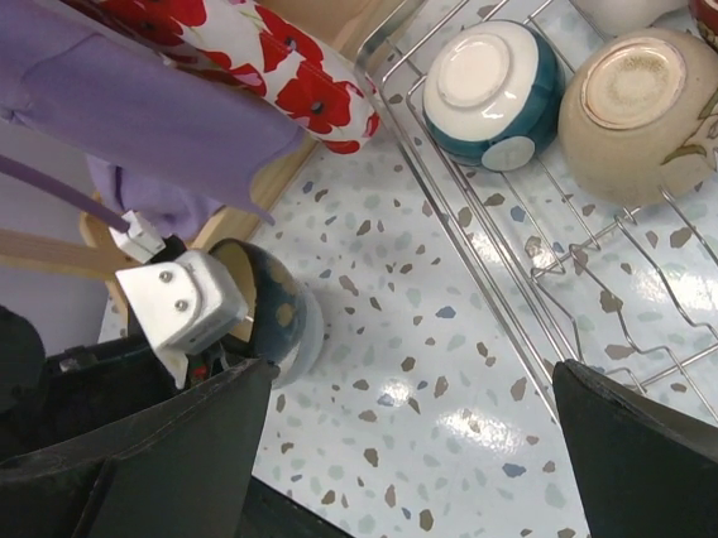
1. Estimate from the photo: is the dish rack located at 679,296 more than 70 centimetres from the gripper's fingertips in a straight line?
no
2. Do the gripper's fingertips sit more than 10 centimetres away from the teal-banded bowl located at 494,85, measured in a straight line?
yes
3. Imagine someone sliding the teal-banded bowl located at 494,85 over to the cream bowl located at 646,107. Right or left, in the image?
right
4. Advancing 14 centimetres: do the gripper fingertips pass the cream bowl located at 646,107?
no
5. Measured from the dish rack located at 679,296, is the cream bowl located at 646,107 up or down in the camera frame?
up
